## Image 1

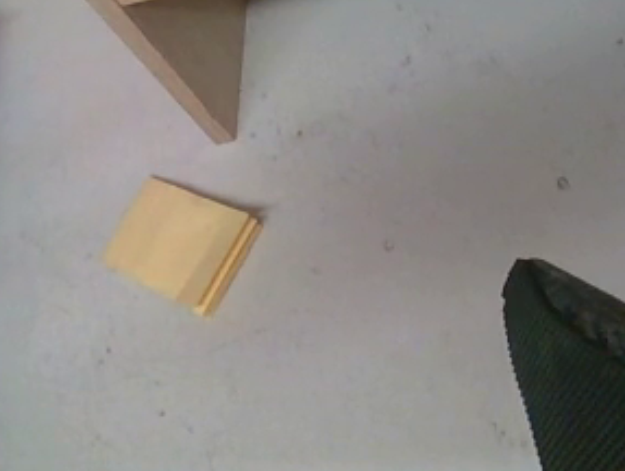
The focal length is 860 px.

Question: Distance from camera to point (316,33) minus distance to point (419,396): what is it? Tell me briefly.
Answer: The gap is 3.7 inches.

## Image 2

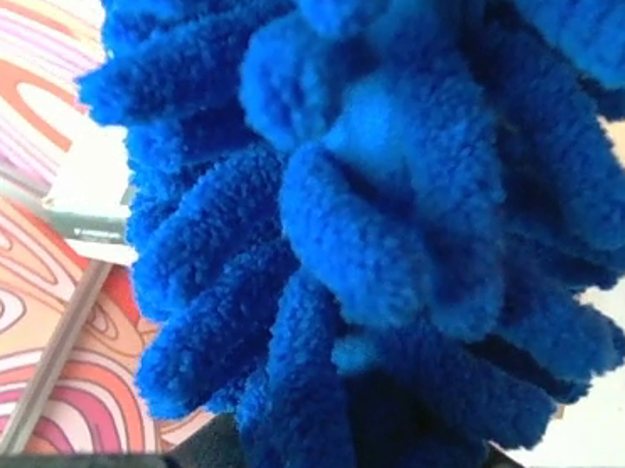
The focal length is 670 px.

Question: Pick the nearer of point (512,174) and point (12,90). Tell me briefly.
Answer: I'd say point (512,174).

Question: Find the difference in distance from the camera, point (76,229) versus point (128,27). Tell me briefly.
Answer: 13.1 inches farther.

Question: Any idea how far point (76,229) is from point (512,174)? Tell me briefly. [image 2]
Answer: I'd say 14.9 inches.

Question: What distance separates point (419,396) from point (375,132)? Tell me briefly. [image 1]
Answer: About 5.0 inches, straight-line.

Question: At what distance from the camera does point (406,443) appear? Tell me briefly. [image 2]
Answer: I'd estimate 3.3 inches.

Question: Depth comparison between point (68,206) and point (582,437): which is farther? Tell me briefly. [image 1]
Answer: point (68,206)

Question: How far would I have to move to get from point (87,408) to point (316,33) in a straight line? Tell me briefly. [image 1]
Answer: It comes to 8.6 inches.

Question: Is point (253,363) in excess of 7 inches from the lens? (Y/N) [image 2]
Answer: N

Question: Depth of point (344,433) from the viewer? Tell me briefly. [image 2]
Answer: That's 2.9 inches.

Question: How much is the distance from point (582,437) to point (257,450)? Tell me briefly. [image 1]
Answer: Roughly 10.2 inches.

